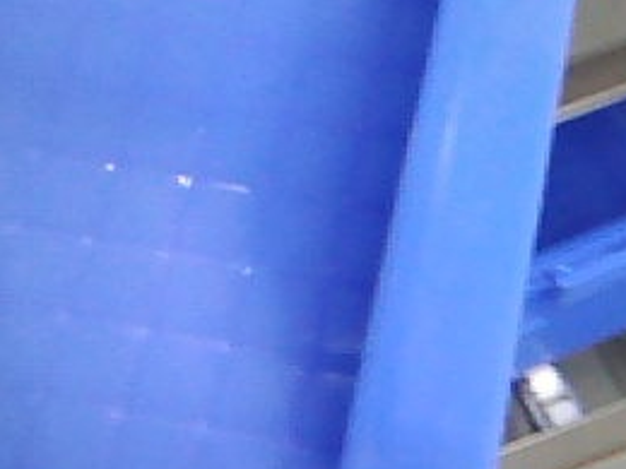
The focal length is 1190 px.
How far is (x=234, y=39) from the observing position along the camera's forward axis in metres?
0.32

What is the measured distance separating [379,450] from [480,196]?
0.03 metres

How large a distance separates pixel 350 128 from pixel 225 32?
0.04 m

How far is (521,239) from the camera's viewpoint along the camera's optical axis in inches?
5.03

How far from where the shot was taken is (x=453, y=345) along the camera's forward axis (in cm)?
11.9

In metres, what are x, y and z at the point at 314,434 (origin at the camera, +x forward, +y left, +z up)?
(0.268, 0.000, -0.046)

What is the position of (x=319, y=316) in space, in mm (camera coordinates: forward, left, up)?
(293, -2, -20)

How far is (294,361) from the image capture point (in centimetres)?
29.0

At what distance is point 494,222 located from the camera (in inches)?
4.96

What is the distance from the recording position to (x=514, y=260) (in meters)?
0.13

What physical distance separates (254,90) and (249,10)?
0.03 meters

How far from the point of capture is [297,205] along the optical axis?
0.30 metres

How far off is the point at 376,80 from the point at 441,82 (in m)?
0.18

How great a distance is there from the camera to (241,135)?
0.31m

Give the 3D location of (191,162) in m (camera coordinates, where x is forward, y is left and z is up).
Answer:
(0.301, 0.031, 0.018)

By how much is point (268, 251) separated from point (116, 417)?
2.22 inches

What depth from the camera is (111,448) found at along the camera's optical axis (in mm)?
271

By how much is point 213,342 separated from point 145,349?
18 mm
